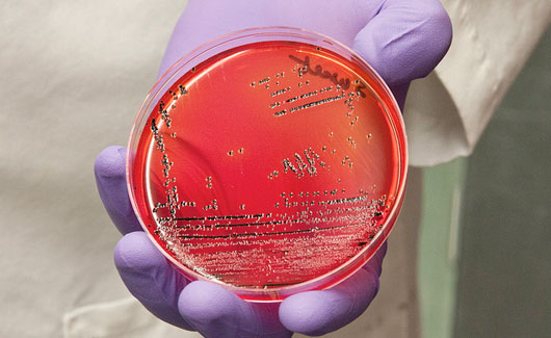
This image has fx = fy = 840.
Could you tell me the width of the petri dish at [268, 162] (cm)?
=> 9.8 centimeters
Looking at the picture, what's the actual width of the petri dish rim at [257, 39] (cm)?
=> 9.8 centimeters
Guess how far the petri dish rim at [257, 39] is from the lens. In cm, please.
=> 29.8 centimeters
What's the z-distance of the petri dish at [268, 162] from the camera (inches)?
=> 11.5 inches
